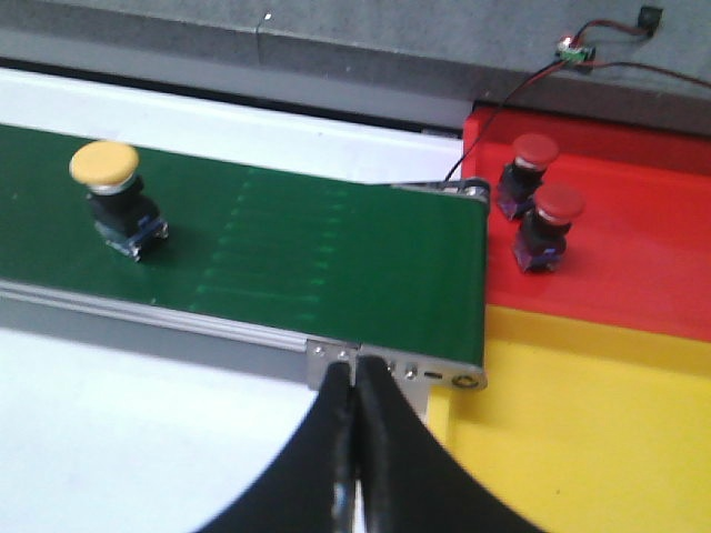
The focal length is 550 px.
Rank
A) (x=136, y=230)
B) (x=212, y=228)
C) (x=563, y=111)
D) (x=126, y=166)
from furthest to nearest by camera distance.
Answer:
(x=563, y=111)
(x=212, y=228)
(x=136, y=230)
(x=126, y=166)

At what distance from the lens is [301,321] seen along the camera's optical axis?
35.0 cm

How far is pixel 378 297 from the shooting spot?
365 millimetres

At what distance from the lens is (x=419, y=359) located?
337 mm

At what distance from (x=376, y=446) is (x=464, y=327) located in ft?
0.921

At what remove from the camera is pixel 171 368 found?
400 mm

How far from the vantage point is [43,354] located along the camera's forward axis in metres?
0.401

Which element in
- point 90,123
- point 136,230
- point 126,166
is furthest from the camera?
point 90,123

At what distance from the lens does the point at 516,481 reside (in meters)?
0.360

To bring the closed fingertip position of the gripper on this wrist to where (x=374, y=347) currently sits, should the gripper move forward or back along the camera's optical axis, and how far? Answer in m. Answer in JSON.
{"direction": "forward", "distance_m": 0.225}

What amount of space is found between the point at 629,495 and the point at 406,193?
0.838 feet

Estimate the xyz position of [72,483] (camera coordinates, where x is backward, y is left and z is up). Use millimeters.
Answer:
(-346, 175, -144)

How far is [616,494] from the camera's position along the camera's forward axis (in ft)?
1.171

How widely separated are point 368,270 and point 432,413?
103 millimetres

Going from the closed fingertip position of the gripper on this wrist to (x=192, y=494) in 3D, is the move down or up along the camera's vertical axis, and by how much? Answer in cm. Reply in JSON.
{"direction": "down", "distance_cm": 11.9}

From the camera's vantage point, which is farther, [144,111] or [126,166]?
[144,111]

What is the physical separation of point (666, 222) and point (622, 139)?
0.094m

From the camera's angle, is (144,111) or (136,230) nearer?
(136,230)

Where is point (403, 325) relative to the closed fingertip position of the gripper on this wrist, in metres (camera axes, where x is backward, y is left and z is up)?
(-0.235, -0.031, -0.014)

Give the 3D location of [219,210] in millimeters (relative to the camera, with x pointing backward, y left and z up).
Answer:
(-407, 98, 32)

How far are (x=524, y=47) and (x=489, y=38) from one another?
0.035m

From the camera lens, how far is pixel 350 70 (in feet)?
1.766

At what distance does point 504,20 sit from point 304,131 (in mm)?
235

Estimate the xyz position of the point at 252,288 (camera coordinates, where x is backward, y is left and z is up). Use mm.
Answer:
(-364, 66, -23)

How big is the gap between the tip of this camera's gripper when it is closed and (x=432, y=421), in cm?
25.1

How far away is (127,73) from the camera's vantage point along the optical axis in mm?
612

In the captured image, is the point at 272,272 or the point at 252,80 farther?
the point at 252,80
